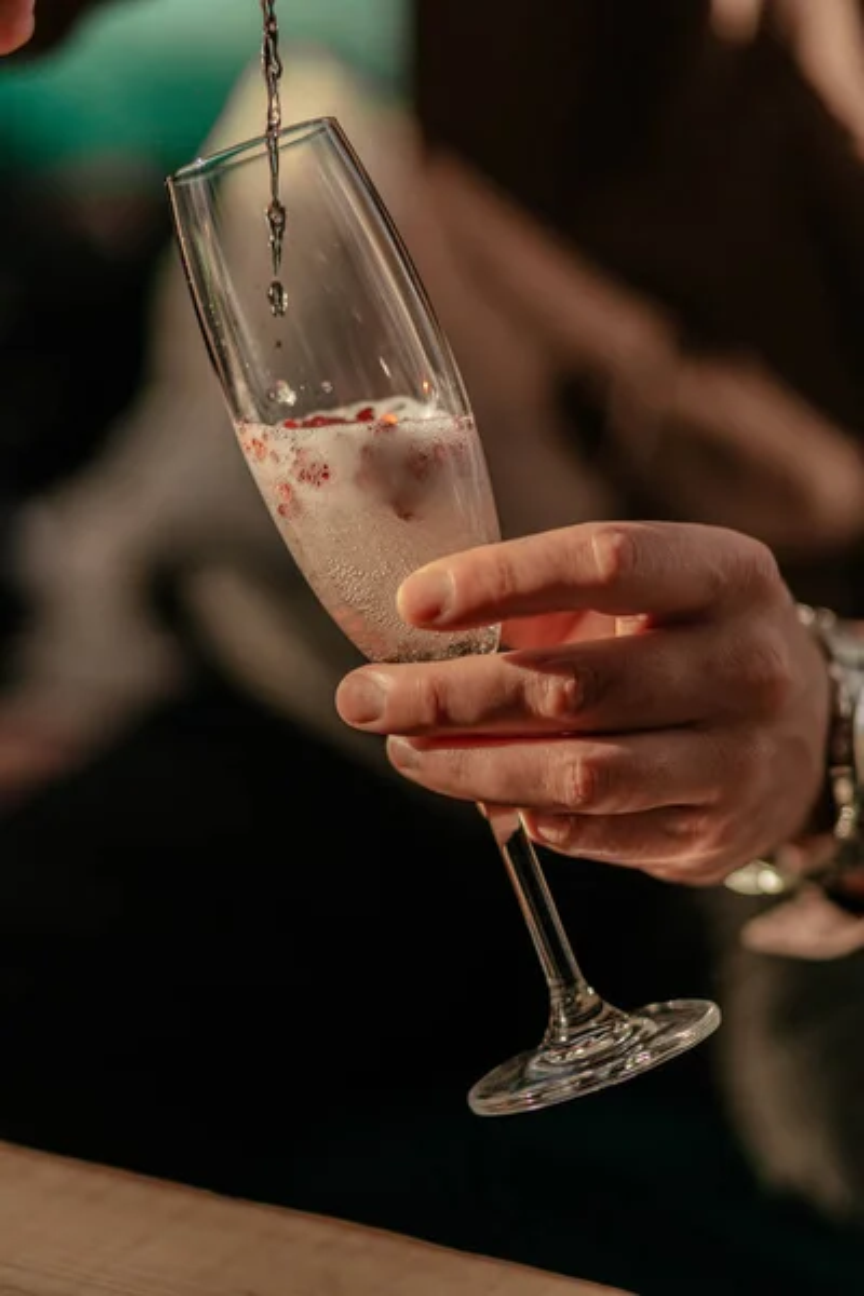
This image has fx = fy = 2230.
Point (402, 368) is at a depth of 46.9 centimetres.
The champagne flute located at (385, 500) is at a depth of 45.4 centimetres.
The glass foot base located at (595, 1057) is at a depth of 48.4 centimetres.
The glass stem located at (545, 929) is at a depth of 49.4 centimetres.
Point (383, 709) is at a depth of 46.1 centimetres.
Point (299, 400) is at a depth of 46.7 centimetres.
